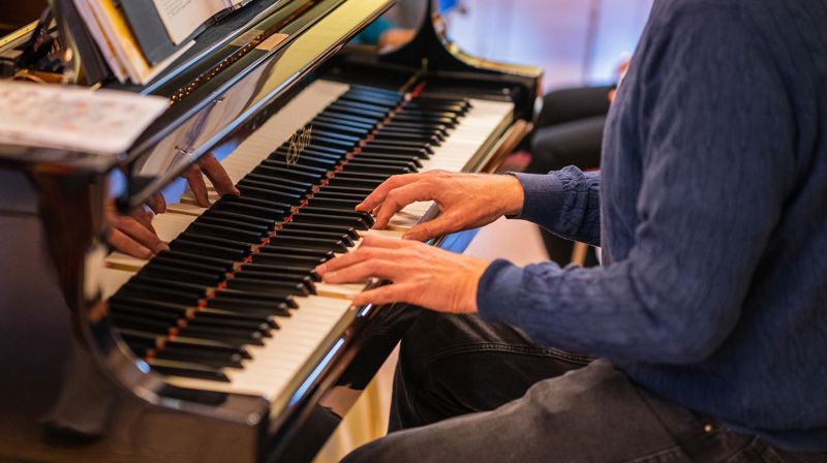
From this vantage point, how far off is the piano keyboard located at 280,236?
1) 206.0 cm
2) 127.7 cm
1
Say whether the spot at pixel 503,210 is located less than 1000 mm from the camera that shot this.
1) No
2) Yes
1
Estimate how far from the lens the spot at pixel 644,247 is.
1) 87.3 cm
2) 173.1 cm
2
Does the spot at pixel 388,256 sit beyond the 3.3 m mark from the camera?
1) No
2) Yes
1
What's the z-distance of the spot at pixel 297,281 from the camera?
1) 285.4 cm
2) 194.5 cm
2
